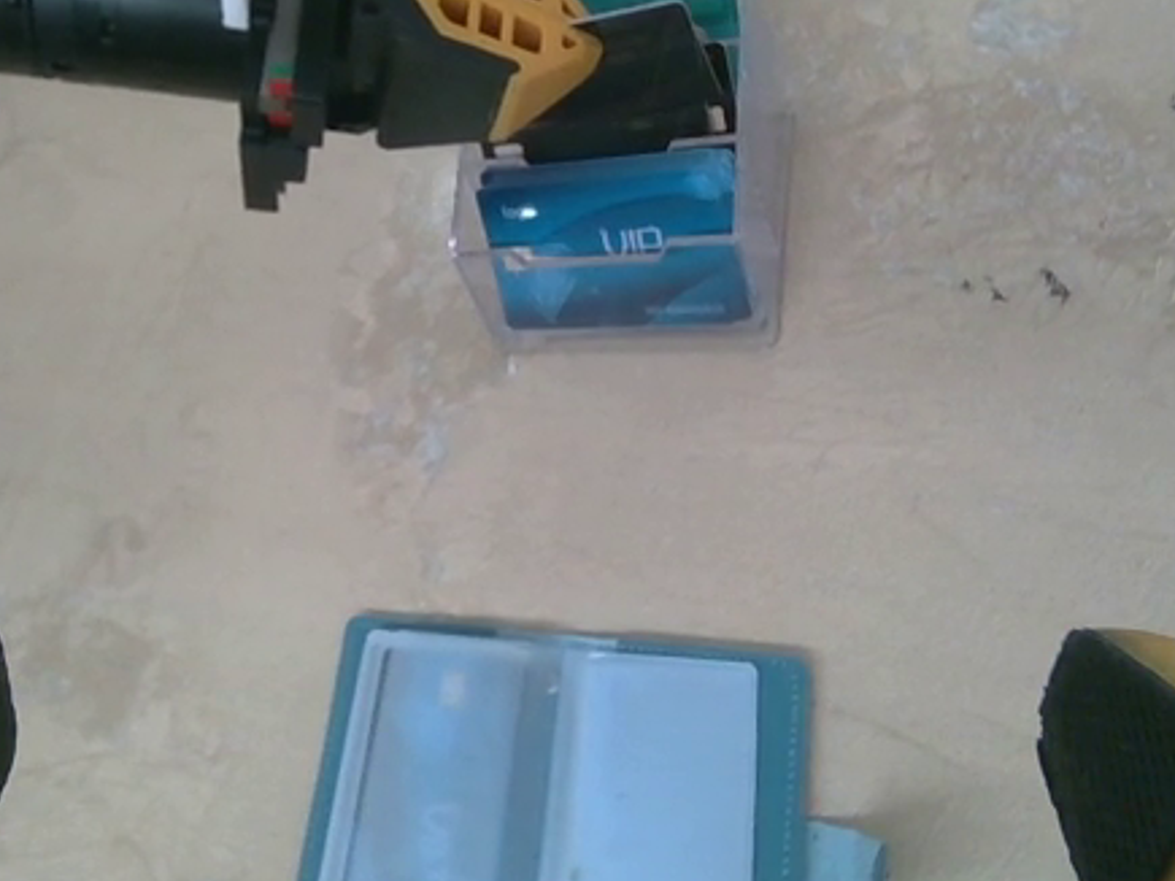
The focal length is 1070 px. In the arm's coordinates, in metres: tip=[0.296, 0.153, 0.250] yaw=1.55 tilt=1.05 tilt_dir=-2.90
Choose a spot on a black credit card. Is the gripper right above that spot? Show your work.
Black credit card: pixel (641, 63)
Spot straight below the gripper: (899, 825)
Gap right in the image: about -0.029 m
Gap up in the image: about 0.206 m
Image right, in the arm's axes = (cos(yaw), sin(yaw)) = (cos(1.55), sin(1.55)) = (0.021, 1.000)
Image up, in the arm's axes = (-sin(yaw), cos(yaw)) = (-1.000, 0.021)
Move = gap right * image right + gap up * image up = -0.029 * (0.021, 1.000) + 0.206 * (-1.000, 0.021) = (-0.207, -0.025) m
New position = tip + move = (0.296, 0.153) + (-0.207, -0.025) = (0.089, 0.128) m
Distance to move = sqrt((-0.207)^2 + (-0.025)^2) = 0.209 m
Lined up (within 0.02 m)? 0.209 >= 0.02, so no
